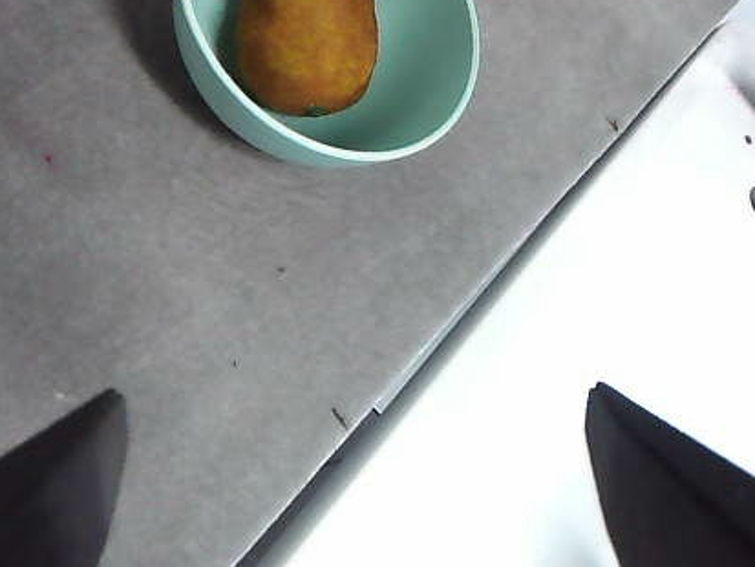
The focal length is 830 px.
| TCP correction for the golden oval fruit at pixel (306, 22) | left 0.021 m / up 0.029 m |
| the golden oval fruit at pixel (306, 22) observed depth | 0.301 m |
